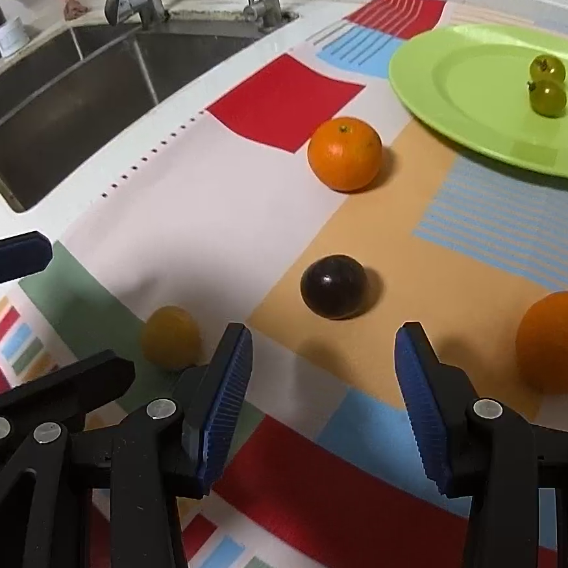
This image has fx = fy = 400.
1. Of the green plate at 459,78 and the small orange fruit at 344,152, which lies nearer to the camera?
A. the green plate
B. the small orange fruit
B
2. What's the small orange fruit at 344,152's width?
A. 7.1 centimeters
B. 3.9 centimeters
B
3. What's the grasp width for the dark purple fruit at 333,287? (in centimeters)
2.7 centimeters
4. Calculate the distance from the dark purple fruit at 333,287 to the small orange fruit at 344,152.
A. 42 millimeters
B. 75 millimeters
B
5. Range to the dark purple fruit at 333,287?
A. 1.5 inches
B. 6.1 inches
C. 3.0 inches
B
